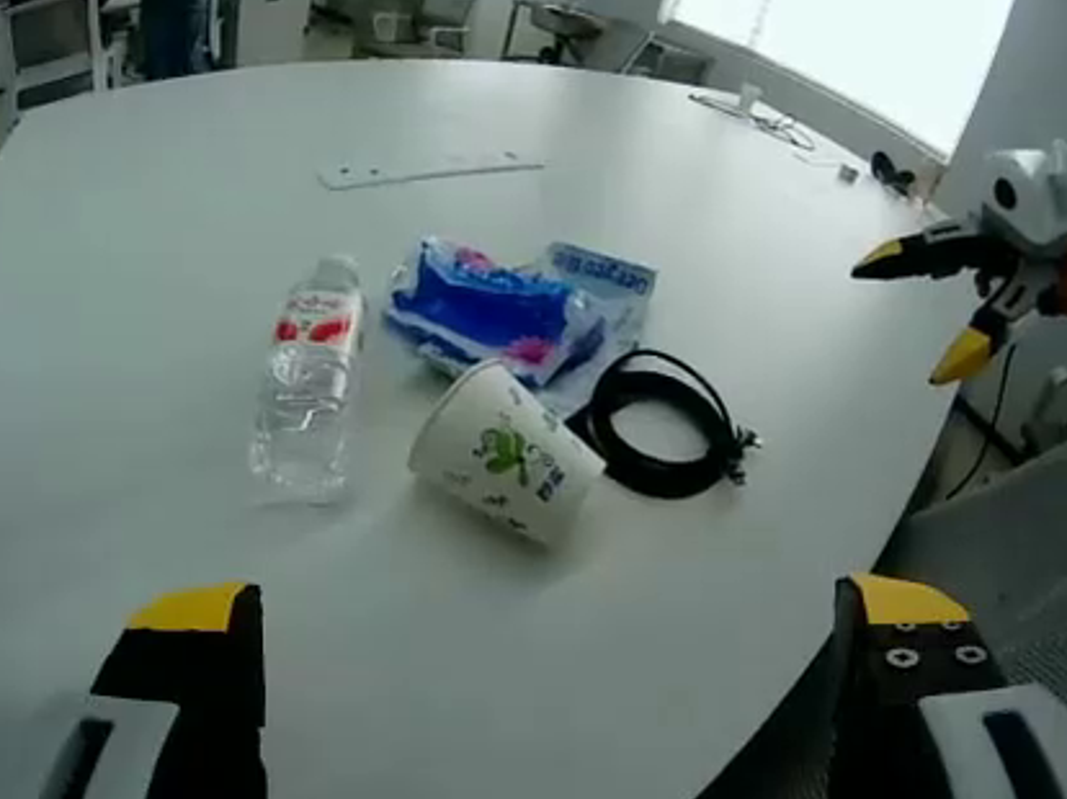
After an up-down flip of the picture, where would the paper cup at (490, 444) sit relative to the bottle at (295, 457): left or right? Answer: Right.
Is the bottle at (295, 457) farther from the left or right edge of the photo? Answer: Right.
